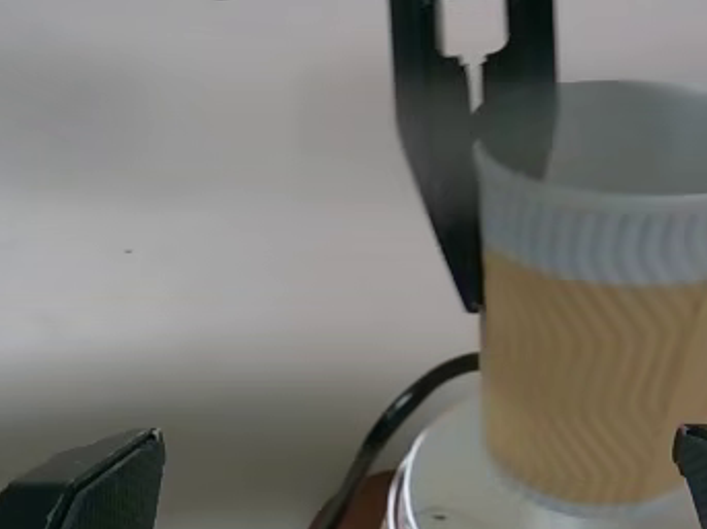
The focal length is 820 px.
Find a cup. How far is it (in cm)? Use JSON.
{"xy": [627, 256], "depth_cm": 15.0}
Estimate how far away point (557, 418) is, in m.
0.18
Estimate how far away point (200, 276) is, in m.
0.38
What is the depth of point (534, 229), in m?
0.15
